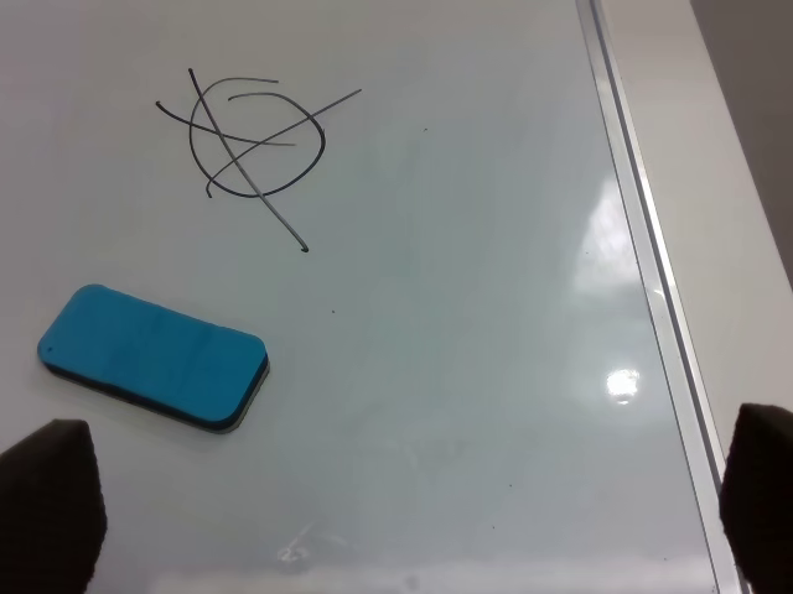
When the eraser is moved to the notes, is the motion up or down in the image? up
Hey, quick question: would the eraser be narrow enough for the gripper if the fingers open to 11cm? yes
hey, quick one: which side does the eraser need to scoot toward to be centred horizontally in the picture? right
